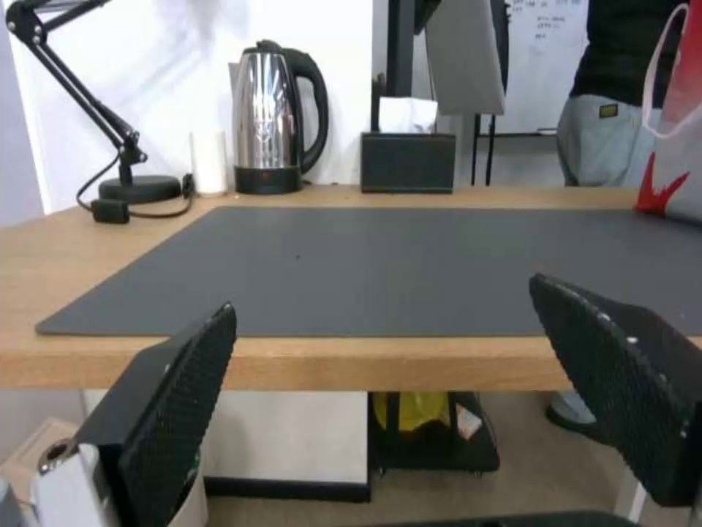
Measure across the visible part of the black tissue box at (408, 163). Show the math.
Physical size ≈ 19.7 cm
Edge pixels: (361, 162), (454, 164)
Size in the image = √((454 - 361)² + (164 - 162)²) = 93 px
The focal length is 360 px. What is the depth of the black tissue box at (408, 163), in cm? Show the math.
Depth = focal length · physical size / size in the image = 360 · 19.7 / 93 = 76.3 cm
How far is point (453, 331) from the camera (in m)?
0.25
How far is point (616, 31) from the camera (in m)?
1.09
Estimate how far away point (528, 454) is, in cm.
133.7
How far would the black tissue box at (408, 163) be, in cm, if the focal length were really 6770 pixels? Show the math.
Depth = focal length · physical size / size in the image = 6770 · 19.7 / 93 = 1434.1 cm
